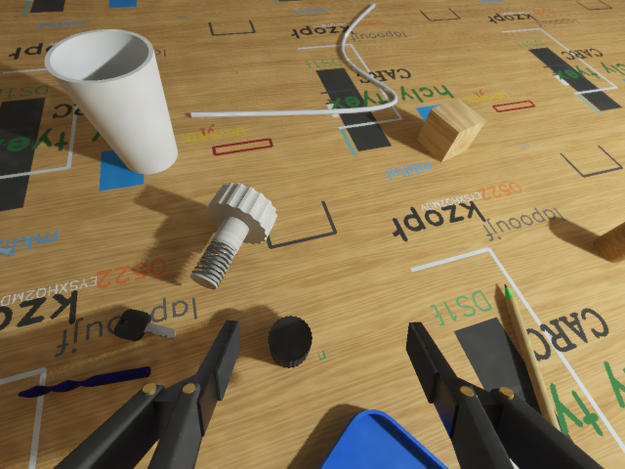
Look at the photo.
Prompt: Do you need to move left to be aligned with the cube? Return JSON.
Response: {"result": false}

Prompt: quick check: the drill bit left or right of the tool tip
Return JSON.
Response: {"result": "left"}

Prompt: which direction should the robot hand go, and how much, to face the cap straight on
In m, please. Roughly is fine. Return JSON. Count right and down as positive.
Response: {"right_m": -0.02, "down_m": 0.01}

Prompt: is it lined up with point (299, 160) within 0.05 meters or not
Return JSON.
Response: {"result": false}

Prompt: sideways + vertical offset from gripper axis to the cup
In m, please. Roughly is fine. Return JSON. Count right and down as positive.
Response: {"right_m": -0.13, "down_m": -0.13}

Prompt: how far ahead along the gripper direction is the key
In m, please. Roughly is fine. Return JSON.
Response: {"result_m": 0.03}

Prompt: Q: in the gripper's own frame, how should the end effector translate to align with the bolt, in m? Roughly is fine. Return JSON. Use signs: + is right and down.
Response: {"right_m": -0.06, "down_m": -0.05}

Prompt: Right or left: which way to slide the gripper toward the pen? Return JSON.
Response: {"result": "right"}

